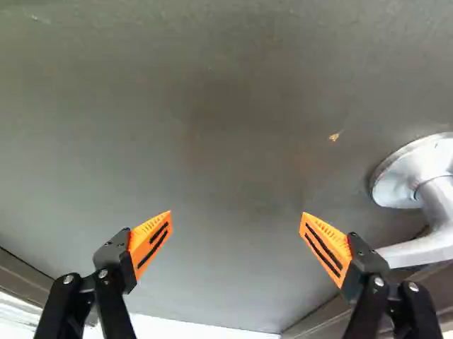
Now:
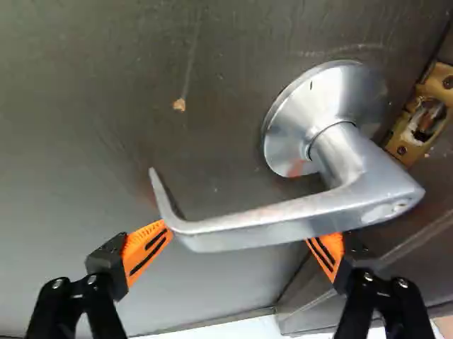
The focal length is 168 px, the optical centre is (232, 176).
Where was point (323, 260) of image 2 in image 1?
on the gripper
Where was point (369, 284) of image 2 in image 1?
on the gripper
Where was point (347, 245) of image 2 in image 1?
moved
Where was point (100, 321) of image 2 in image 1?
on the gripper
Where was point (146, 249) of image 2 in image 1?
on the gripper
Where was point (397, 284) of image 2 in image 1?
on the gripper
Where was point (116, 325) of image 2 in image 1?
on the gripper
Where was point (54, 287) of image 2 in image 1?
on the gripper
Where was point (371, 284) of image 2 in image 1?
on the gripper
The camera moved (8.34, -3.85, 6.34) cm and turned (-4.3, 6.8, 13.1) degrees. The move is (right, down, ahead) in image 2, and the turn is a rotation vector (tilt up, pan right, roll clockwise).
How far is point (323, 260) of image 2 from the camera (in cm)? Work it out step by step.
In image 1: it moves with the camera, so can't triangulate
Depth by eye ≈ 13.6 cm
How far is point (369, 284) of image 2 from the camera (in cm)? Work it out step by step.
In image 1: it moves with the camera, so can't triangulate
Depth by eye ≈ 9.6 cm
